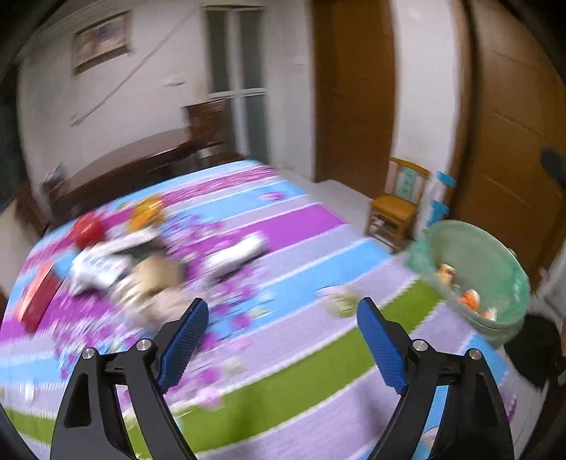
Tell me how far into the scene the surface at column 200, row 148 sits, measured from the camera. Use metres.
1.025 metres.
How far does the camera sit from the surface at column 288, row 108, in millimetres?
2016 millimetres.
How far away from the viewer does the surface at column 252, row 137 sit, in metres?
2.195 metres.
